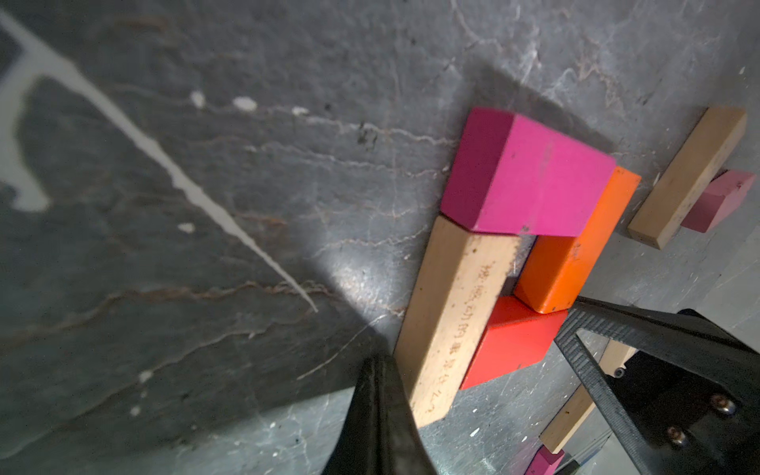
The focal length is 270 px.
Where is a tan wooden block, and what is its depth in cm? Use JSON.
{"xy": [468, 259], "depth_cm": 7.4}
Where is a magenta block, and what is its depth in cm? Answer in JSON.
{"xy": [529, 179], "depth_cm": 7.1}
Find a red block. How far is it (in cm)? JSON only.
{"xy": [521, 330], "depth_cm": 10.6}
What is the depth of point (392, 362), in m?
0.09
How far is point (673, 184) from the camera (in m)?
0.15
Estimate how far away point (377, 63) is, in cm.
5.7
